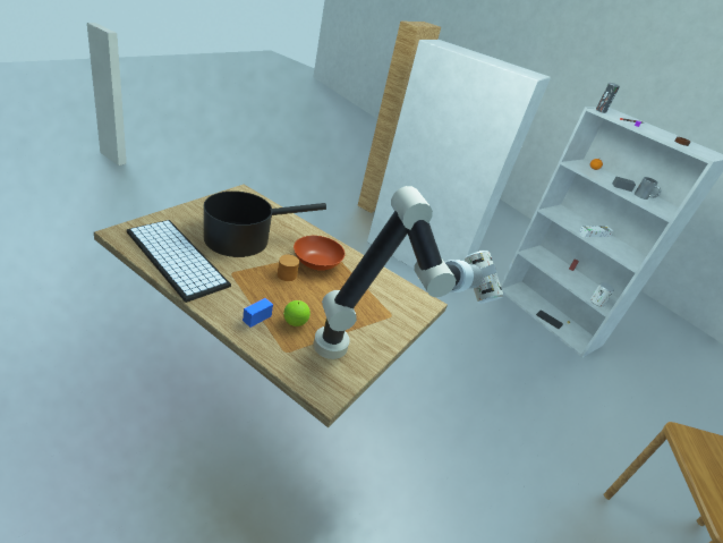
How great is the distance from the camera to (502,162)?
92.69 inches

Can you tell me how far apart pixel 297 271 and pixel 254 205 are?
0.974ft

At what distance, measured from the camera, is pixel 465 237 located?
2645 millimetres

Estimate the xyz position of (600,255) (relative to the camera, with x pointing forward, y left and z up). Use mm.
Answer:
(2614, -1329, 91)

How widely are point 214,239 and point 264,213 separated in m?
0.193

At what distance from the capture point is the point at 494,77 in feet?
7.266

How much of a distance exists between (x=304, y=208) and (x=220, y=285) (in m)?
0.360

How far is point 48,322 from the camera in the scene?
79.85 inches

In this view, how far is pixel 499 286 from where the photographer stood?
116.2 centimetres

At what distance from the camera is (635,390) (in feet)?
8.108

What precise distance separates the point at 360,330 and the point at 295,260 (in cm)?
28.4

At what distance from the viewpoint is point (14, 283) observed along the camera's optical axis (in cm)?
216.0

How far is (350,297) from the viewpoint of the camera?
1062 mm

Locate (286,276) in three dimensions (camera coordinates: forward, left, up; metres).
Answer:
(1.338, 0.214, -0.011)

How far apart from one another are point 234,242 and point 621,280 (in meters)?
2.147

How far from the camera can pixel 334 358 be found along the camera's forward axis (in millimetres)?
1145

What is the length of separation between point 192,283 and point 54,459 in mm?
901

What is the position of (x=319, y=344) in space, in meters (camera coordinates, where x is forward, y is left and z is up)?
(1.135, 0.102, -0.173)
